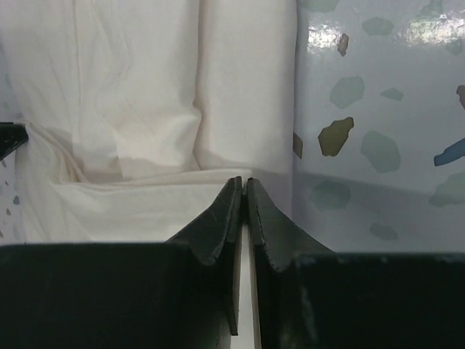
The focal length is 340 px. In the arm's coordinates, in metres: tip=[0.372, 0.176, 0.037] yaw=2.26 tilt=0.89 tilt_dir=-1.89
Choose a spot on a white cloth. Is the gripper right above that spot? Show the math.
White cloth: at (148, 42)
Spot straight below the gripper: (271, 176)
Offset right in the image ≈ -0.062 m
Offset up in the image ≈ 0.066 m
Image right, in the arm's axes = (cos(yaw), sin(yaw)) = (cos(2.26), sin(2.26)) = (-0.636, 0.772)
Image up, in the arm's axes = (-sin(yaw), cos(yaw)) = (-0.772, -0.636)
Move = offset right × image right + offset up × image up = -0.062 × (-0.636, 0.772) + 0.066 × (-0.772, -0.636) = (-0.012, -0.090) m
New position = tip + move = (0.372, 0.176) + (-0.012, -0.090) = (0.360, 0.086) m
Length of the move = √((-0.012)² + (-0.090)²) = 0.091 m
Lined up (within 0.02 m)? 0.091 ≥ 0.02, so no
